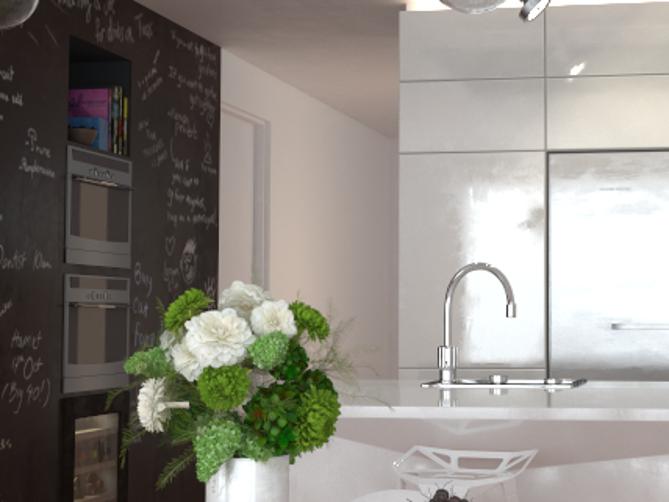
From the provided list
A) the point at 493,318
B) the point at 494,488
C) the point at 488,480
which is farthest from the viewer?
the point at 493,318

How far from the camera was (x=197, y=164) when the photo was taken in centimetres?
689

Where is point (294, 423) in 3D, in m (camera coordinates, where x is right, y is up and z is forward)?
(-0.06, -0.27, 2.17)

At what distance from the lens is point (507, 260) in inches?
228

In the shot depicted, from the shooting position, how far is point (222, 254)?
7481mm

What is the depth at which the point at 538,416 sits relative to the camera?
382 centimetres

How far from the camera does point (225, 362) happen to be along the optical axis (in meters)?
2.15

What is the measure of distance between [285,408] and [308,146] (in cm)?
657

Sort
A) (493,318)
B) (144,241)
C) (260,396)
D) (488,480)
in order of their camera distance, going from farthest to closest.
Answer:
(144,241)
(493,318)
(488,480)
(260,396)

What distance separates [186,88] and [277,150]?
1401 mm

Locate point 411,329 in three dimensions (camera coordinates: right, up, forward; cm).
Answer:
(33, -33, 589)

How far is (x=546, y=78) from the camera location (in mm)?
5782

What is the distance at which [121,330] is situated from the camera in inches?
237

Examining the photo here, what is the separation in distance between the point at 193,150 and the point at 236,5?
888 mm

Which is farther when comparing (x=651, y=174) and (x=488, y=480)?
(x=651, y=174)

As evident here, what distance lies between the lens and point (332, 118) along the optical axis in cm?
919

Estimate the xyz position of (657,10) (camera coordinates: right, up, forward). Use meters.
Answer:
(1.34, 1.01, 5.66)

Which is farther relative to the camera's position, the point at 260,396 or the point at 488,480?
the point at 488,480

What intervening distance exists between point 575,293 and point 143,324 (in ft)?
6.31

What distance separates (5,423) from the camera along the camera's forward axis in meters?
5.11

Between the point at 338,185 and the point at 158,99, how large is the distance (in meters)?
3.01

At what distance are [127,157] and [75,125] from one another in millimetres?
295
